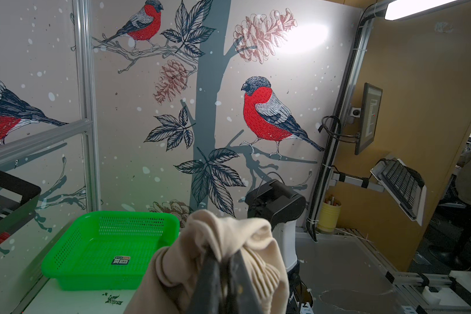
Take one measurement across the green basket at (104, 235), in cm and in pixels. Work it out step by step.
True size ≈ 25.9 cm
Opposite edges: (110, 211), (110, 289)
Size in pixels = 289 - 211 = 78 px
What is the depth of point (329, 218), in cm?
93.5
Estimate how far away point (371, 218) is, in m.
1.01
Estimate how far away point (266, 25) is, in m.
0.71
